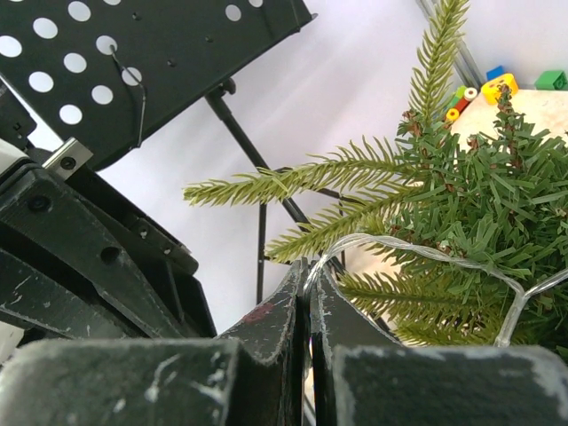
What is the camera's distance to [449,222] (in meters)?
0.15

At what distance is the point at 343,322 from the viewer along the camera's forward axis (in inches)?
3.35

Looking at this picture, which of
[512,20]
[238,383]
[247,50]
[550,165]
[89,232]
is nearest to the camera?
[238,383]

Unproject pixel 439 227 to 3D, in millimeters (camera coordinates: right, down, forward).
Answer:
(62, 6, 148)

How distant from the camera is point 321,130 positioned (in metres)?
0.77

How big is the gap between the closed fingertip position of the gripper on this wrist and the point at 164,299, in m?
0.07

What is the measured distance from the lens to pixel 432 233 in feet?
0.48

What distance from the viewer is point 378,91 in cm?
78.6

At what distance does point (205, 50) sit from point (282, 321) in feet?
1.72

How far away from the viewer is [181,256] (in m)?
0.21

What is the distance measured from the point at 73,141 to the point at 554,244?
0.20 metres

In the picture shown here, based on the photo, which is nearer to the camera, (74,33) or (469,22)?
(74,33)

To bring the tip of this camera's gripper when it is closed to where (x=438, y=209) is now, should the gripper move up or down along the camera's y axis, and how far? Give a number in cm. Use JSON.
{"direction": "up", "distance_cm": 2.3}

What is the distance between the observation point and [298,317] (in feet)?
0.30

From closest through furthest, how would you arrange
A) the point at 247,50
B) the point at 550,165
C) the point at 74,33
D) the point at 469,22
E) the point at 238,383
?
the point at 238,383 < the point at 550,165 < the point at 74,33 < the point at 247,50 < the point at 469,22

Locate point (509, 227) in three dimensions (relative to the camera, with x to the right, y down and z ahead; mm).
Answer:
(85, 6, 136)

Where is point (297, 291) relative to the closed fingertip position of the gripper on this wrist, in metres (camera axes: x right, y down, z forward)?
(-0.006, 0.001, -0.041)

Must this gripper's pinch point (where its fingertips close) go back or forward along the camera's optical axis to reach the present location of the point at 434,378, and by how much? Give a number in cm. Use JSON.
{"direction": "back", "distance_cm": 11.7}

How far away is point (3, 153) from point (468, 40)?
86.2cm

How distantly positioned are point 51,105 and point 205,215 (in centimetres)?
32.7

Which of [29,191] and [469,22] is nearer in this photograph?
[29,191]

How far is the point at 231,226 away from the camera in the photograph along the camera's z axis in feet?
2.51

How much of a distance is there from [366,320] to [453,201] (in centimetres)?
8.2

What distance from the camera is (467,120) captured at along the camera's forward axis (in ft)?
2.56

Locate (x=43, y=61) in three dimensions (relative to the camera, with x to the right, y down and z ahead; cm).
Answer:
(-27.0, -17.1, 45.7)

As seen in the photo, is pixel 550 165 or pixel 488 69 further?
pixel 488 69

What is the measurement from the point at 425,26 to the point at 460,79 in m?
0.15
